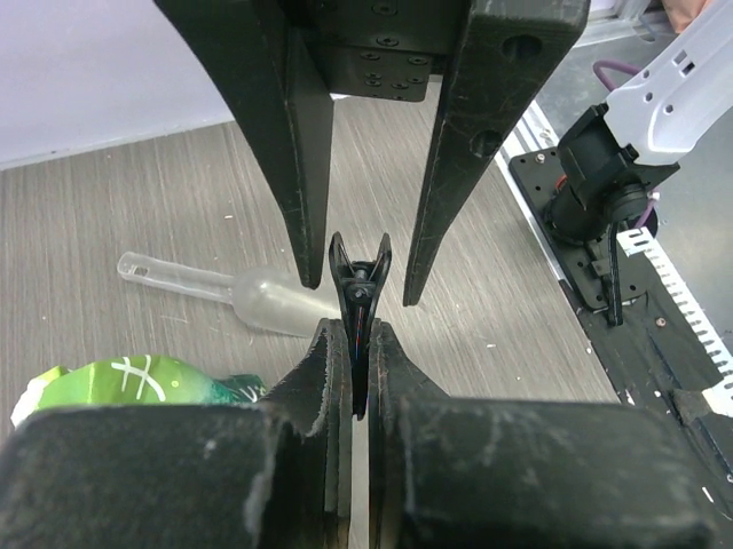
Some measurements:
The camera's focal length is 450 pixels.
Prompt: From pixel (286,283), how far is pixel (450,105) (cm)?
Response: 33.7

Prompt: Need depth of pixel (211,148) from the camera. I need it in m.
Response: 0.531

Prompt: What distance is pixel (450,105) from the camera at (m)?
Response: 0.112

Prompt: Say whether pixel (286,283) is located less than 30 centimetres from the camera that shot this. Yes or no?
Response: no

